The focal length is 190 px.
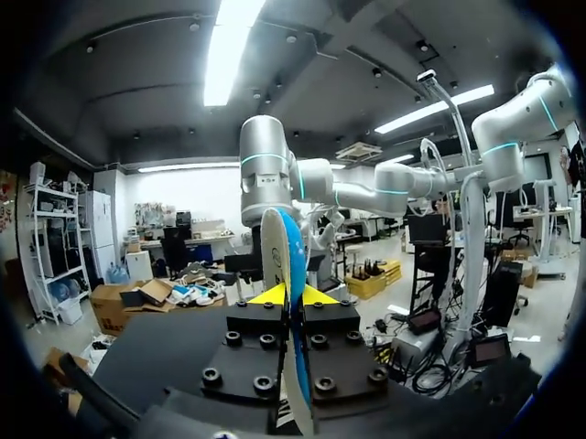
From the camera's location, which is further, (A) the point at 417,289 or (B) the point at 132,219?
(B) the point at 132,219

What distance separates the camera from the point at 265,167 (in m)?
0.335

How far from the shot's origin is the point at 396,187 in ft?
1.825

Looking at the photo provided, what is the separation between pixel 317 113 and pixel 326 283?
146.83 inches

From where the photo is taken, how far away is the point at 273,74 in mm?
2569

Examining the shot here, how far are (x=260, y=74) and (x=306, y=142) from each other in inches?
114.59

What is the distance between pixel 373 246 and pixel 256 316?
5542 mm

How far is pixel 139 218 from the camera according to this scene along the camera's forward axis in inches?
147.98

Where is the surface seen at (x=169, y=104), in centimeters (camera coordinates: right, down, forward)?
(-238.0, -209.3, 267.6)

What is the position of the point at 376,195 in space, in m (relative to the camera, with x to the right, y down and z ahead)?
(0.270, -0.063, 0.597)

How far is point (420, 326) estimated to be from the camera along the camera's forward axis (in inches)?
32.87

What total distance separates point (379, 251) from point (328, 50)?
13.994 ft

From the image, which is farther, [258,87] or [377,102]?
[377,102]

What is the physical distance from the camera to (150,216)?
3899mm

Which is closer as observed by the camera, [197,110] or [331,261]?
[331,261]

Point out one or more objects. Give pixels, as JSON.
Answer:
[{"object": "insole", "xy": [286, 251]}]

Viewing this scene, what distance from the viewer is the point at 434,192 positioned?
682 mm

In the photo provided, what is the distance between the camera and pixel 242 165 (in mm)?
360
